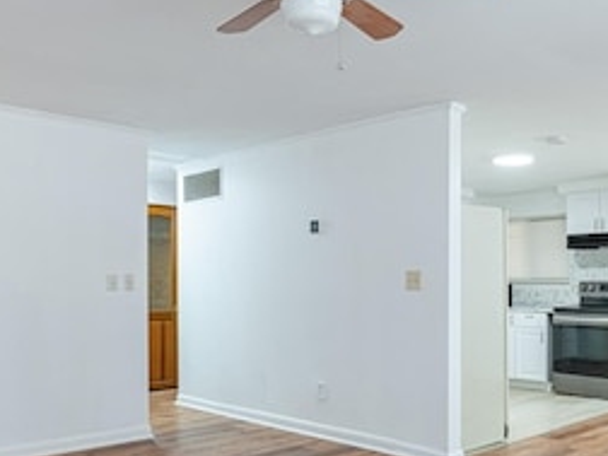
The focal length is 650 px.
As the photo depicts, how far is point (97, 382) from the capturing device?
16.2 feet

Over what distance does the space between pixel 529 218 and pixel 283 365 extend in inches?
166

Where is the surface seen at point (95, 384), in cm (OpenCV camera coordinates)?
(-154, 120, 492)

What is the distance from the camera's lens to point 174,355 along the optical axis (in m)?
7.77

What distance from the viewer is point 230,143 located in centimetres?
570

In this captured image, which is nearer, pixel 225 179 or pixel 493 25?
pixel 493 25

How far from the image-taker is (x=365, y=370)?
4.70m

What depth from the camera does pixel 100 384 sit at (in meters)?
4.94

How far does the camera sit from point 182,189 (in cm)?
667

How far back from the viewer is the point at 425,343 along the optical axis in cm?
429

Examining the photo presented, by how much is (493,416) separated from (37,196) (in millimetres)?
3702

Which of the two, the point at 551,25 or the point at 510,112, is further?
the point at 510,112

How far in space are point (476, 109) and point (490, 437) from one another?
240cm

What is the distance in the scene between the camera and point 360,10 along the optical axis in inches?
93.6

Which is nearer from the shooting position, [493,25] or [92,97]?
[493,25]

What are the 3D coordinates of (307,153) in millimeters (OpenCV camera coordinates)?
(57, -568, 5307)

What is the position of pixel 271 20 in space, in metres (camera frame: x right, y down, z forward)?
(-0.13, -0.90, 3.02)

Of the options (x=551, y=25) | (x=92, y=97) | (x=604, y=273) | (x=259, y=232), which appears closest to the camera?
(x=551, y=25)

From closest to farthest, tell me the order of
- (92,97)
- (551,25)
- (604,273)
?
(551,25) < (92,97) < (604,273)

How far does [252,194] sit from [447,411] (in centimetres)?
266

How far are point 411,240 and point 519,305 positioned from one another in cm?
438

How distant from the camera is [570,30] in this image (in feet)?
9.92

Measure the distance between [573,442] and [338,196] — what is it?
2.61 m
